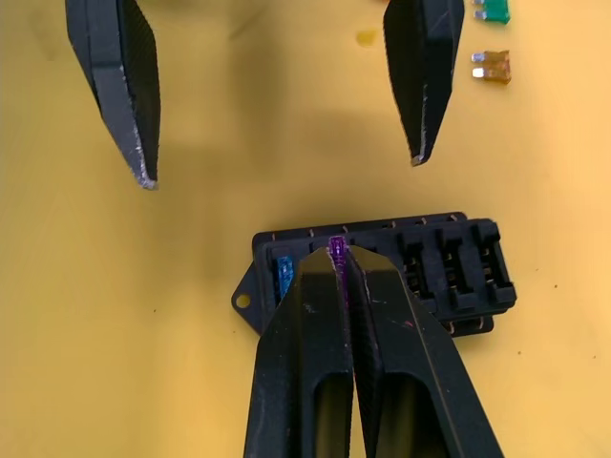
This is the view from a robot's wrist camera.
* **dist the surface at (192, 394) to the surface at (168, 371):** 1.2cm.
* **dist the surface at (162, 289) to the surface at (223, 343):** 3.1cm.
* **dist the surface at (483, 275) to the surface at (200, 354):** 10.7cm.
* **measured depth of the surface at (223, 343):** 13.8cm.
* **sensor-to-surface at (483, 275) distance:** 13.6cm.
